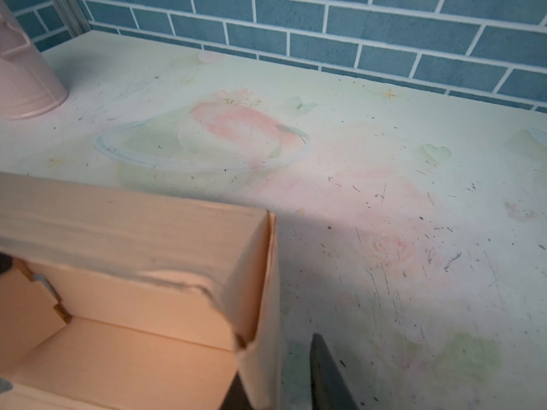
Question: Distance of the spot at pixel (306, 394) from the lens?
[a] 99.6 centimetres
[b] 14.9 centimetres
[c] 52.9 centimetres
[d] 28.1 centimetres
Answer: [b]

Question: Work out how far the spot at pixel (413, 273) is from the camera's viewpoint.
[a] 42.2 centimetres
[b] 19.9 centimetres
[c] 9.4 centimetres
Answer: [b]

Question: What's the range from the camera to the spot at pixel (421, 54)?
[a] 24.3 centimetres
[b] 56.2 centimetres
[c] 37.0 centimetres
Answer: [c]

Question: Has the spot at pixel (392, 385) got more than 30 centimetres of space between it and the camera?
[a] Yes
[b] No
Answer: [b]

